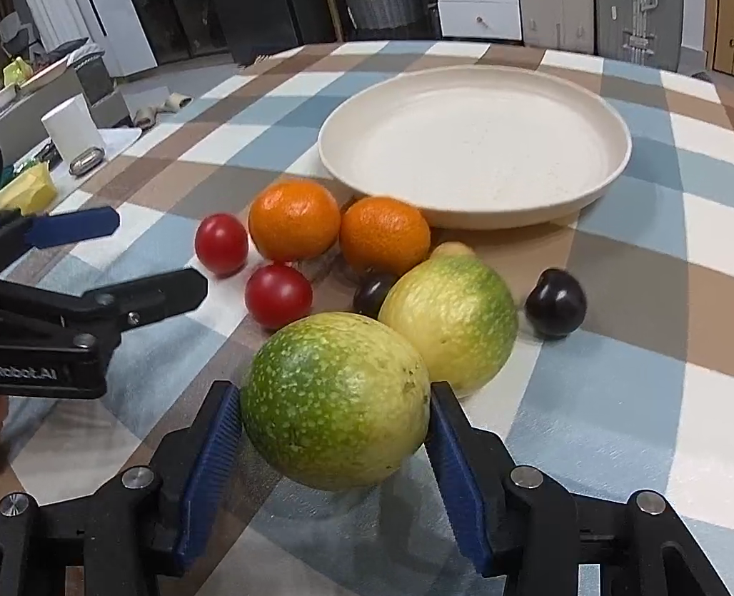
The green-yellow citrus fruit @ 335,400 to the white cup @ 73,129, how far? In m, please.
~0.867 m
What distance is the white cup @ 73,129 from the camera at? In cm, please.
~66.3 cm
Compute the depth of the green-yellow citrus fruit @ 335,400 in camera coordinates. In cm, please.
~9.9 cm
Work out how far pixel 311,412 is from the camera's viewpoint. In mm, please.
~100 mm
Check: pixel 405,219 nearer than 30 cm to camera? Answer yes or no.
Yes
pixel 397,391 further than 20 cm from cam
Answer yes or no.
No
